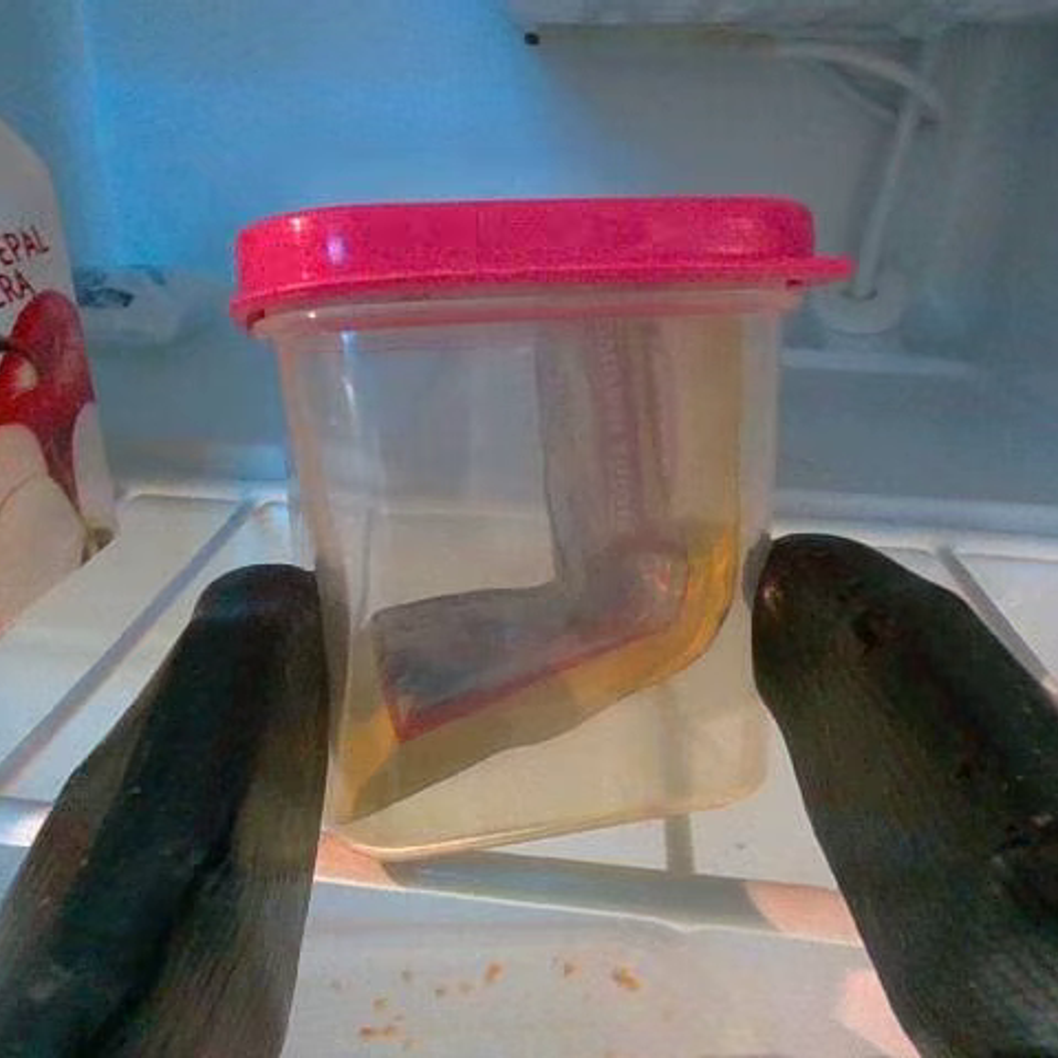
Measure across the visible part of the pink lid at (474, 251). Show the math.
True size ~ 5.6 cm
Opposite edges: (238, 268), (812, 228)
Size in pixels = sqrt((812 - 238)**2 + (268 - 228)**2) = 575 px
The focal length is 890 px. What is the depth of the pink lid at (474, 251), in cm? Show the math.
Depth = focal length * true size / size in pixels = 890 * 5.6 / 575 = 8.7 cm
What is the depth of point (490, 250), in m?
0.080
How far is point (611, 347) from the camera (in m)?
0.089
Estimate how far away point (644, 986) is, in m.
0.240
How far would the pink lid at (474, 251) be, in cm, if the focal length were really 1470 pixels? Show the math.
Depth = focal length * true size / size in pixels = 1470 * 5.6 / 575 = 14.3 cm
